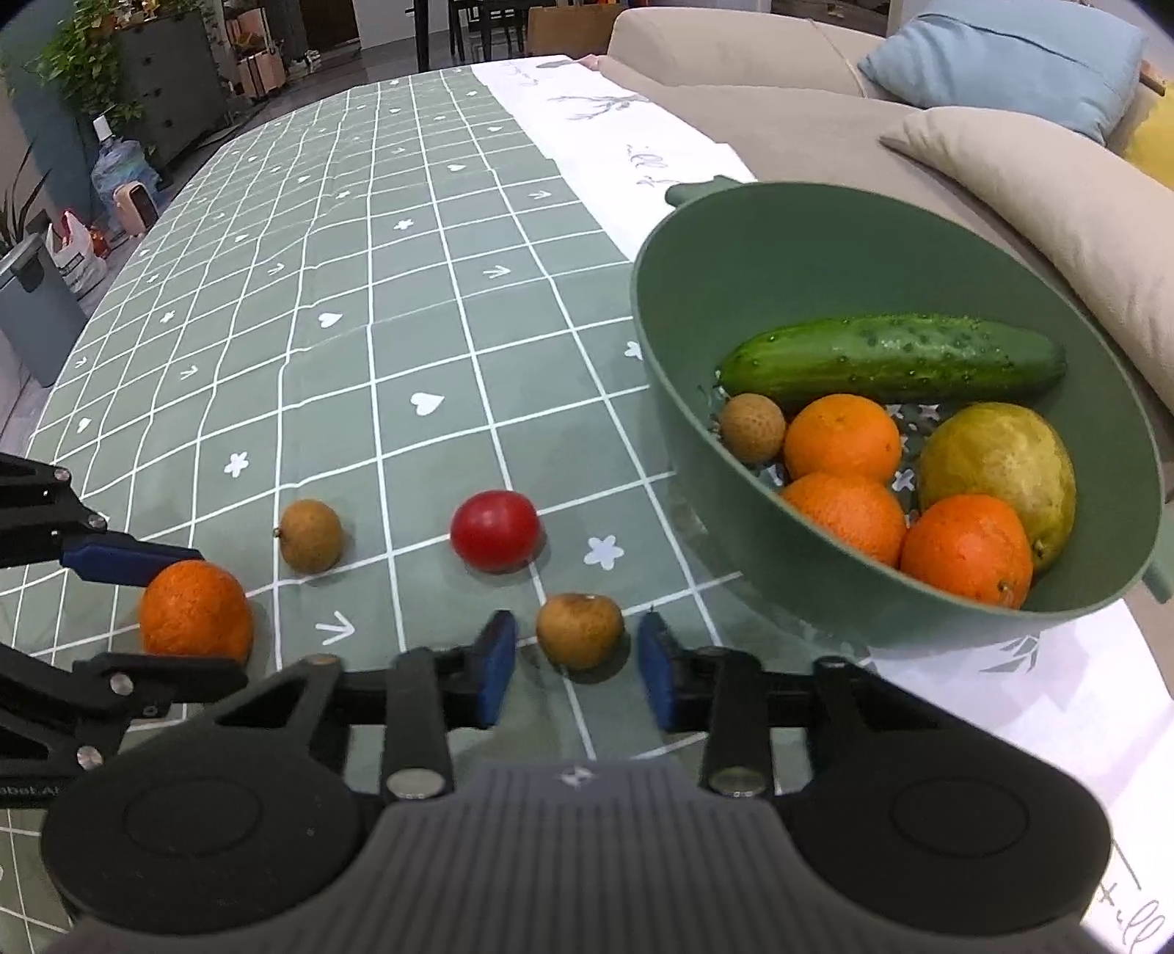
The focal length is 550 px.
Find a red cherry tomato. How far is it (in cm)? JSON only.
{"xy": [494, 530], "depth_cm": 17.5}
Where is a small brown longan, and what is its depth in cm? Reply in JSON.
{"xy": [580, 630], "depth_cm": 15.5}
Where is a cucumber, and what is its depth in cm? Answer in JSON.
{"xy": [892, 358], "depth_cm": 17.6}
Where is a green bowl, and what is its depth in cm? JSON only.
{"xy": [683, 309], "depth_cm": 18.7}
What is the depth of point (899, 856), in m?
0.039
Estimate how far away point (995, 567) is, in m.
0.114
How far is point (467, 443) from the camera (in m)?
0.223
